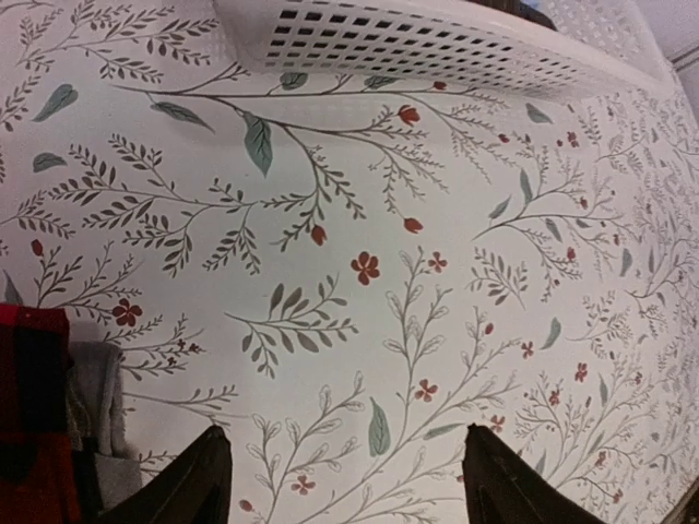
Which of the point at x=114, y=308 and the point at x=519, y=241 is at the front, depth-wise?
(A) the point at x=519, y=241
(B) the point at x=114, y=308
=> (B)
Which of the point at x=590, y=421 and the point at x=178, y=329 is at the front, depth-wise?
(A) the point at x=178, y=329
(B) the point at x=590, y=421
=> (A)
Which of the point at x=220, y=129 and the point at x=641, y=183 is at the front, depth-wise?
(A) the point at x=220, y=129
(B) the point at x=641, y=183
=> (A)
I want to know how far the point at x=378, y=440 is from the camera.
(A) 18.9 cm
(B) 11.9 cm
=> (A)
Length of the straight line joining the point at x=178, y=329 and the point at x=220, y=129?
(A) 15.6 cm
(B) 10.8 cm
=> (B)
